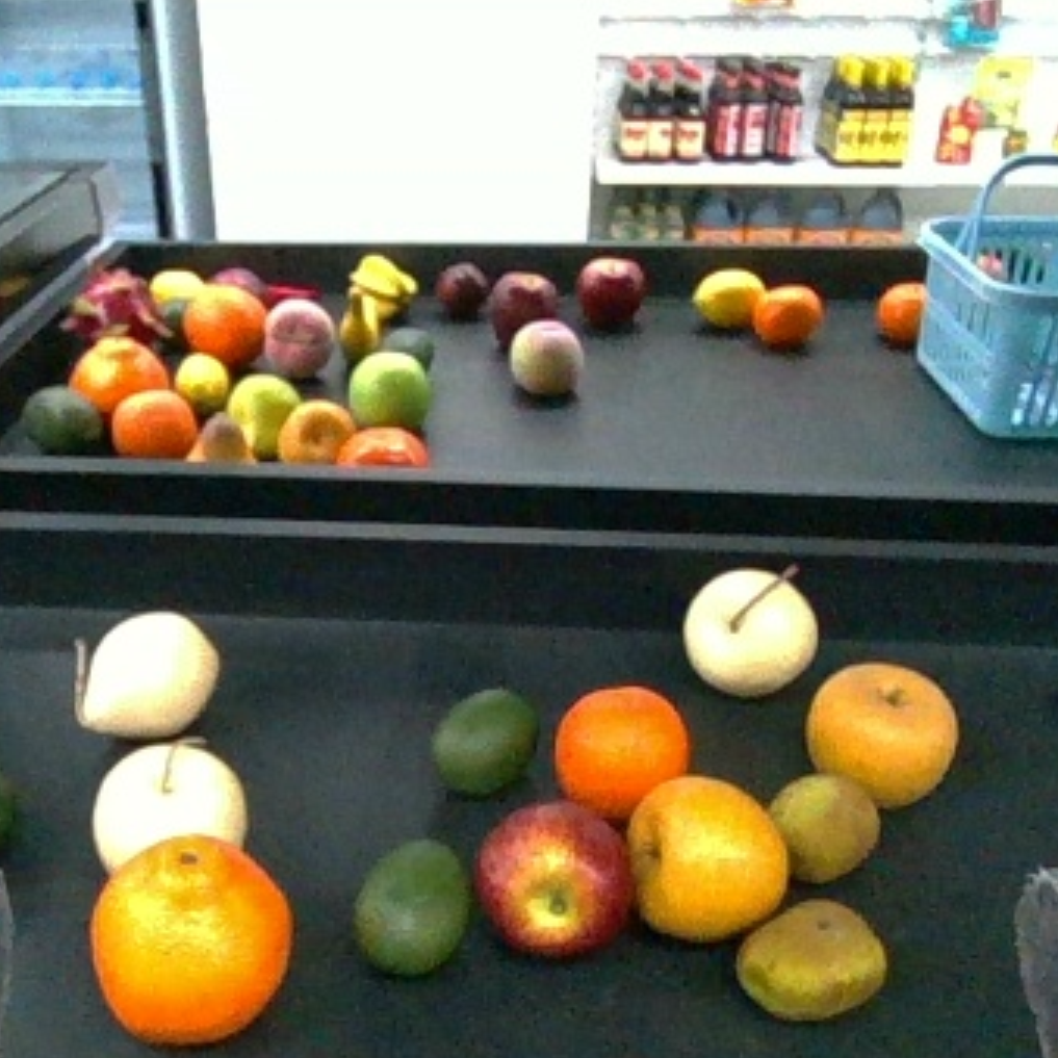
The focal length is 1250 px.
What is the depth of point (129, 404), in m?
1.228
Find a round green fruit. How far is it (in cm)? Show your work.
Position in the image: (413, 909)
Endpoints: (411, 844), (411, 975)
Apparent size = 975 - 844 = 131 px
Real size ~ 6.9 cm
Distance from the camera = focal length * real size / apparent size = 1250 * 6.9 / 131 = 65.8 cm
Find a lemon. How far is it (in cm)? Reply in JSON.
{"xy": [731, 291], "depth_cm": 149.1}
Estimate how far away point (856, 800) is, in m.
0.696
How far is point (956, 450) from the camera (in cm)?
119.2
